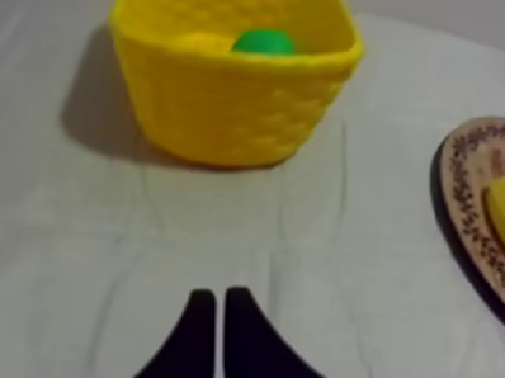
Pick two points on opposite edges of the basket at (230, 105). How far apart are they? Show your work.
Physical span ≈ 16.9 cm
Edges: (121, 62), (357, 62)
Apparent span = 357 - 121 = 236 px
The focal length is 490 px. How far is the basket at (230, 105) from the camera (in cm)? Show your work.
Distance = focal length * physical span / apparent span = 490 * 16.9 / 236 = 35.1 cm
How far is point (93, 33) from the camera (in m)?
0.529
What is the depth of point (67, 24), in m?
0.539
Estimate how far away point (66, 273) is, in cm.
31.4
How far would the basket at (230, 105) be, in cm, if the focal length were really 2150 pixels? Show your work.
Distance = focal length * physical span / apparent span = 2150 * 16.9 / 236 = 154.0 cm
